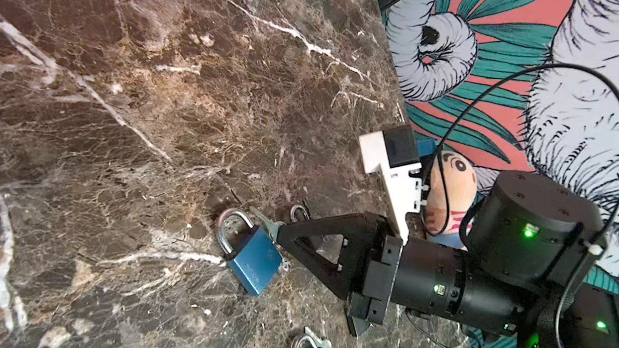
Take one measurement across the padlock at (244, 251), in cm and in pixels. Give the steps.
Real size ≈ 4.3 cm
Edges: (227, 262), (268, 236)
Size in pixels = sqrt((268 - 227)^2 + (262 - 236)^2) = 49 px
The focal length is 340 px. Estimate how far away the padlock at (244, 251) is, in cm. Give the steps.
Distance = focal length * real size / size in pixels = 340 * 4.3 / 49 = 29.8 cm
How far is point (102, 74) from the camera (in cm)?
24.8
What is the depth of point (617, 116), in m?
0.528
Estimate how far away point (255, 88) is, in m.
0.364
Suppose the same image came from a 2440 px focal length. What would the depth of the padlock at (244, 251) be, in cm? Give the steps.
Distance = focal length * real size / size in pixels = 2440 * 4.3 / 49 = 214.1 cm
